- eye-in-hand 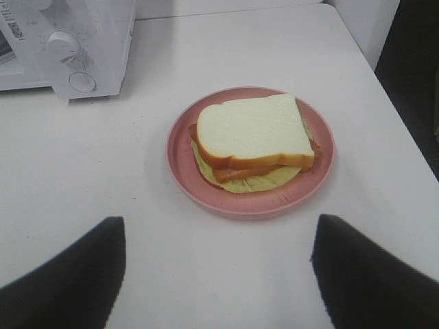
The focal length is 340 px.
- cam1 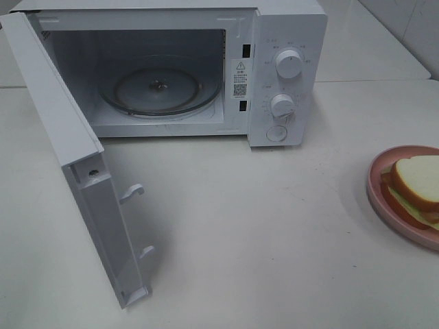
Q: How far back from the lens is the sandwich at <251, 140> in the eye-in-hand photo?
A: 39.9 cm
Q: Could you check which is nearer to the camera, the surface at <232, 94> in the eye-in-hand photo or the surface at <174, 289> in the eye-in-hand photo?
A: the surface at <174, 289> in the eye-in-hand photo
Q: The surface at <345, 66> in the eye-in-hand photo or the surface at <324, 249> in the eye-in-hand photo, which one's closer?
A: the surface at <324, 249> in the eye-in-hand photo
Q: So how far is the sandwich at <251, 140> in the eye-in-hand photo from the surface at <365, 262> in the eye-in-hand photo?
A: 31.5 cm
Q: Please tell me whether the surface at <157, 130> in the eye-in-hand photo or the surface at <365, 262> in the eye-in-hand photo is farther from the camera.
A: the surface at <157, 130> in the eye-in-hand photo
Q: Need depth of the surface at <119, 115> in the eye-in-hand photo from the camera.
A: 51.7 cm
